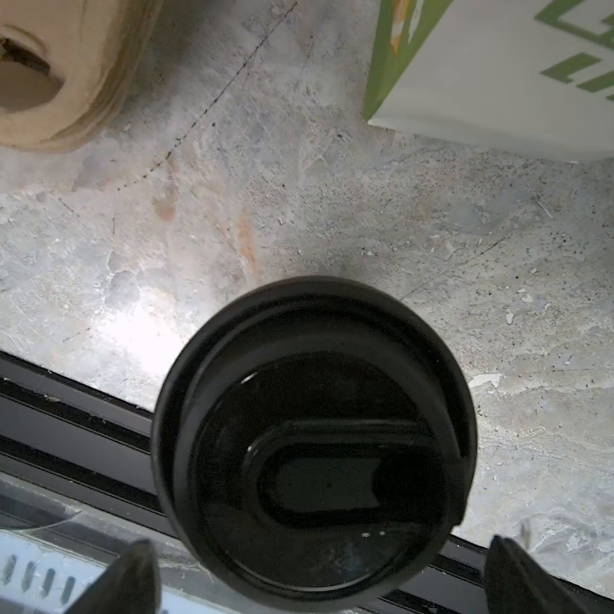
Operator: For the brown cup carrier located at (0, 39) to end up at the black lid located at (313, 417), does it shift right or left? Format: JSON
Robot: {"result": "right"}
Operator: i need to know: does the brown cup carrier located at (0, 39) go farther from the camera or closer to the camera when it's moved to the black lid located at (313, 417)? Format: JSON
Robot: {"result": "closer"}
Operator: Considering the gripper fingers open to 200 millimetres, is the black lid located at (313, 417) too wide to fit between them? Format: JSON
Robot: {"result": false}
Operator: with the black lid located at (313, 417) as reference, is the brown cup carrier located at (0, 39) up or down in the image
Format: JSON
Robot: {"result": "up"}
